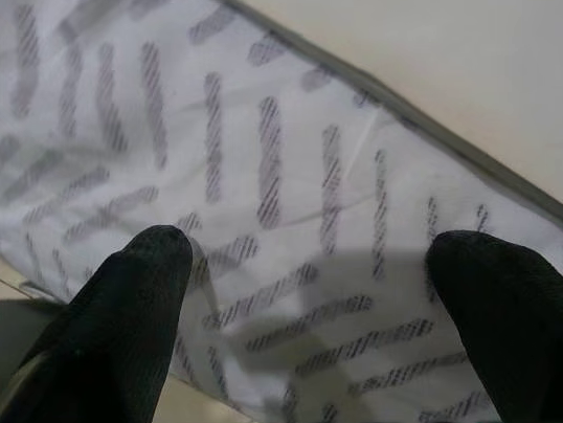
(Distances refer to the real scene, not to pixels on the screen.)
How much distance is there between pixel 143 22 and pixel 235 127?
0.121 ft

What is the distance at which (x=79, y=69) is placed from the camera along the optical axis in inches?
4.57

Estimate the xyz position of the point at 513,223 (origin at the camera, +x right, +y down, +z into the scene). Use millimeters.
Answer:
(56, 3, 101)

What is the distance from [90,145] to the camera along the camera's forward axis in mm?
120

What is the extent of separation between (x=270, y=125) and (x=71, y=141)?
5.8 centimetres

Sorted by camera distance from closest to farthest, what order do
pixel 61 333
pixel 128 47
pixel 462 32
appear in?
pixel 61 333 < pixel 462 32 < pixel 128 47

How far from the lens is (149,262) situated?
0.082m

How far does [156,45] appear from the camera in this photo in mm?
112

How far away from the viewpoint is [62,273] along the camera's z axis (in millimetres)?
129

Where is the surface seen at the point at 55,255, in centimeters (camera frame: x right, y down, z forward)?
(-6.9, 1.4, 12.9)

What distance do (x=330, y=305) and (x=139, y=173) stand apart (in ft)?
0.210

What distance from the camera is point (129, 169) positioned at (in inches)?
4.71

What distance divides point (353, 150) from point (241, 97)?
1.26 inches

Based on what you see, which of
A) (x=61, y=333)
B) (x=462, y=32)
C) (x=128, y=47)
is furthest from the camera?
(x=128, y=47)

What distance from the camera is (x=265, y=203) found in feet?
0.362

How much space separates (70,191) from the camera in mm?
126

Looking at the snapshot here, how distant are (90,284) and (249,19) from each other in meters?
0.074

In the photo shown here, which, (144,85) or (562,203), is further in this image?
(144,85)

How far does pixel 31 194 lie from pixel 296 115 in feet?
0.278

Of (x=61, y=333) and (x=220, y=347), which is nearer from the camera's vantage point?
(x=61, y=333)

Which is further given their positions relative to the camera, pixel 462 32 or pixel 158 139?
pixel 158 139

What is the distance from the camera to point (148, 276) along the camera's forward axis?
78mm

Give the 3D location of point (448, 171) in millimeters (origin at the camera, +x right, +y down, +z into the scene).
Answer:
(40, -10, 102)
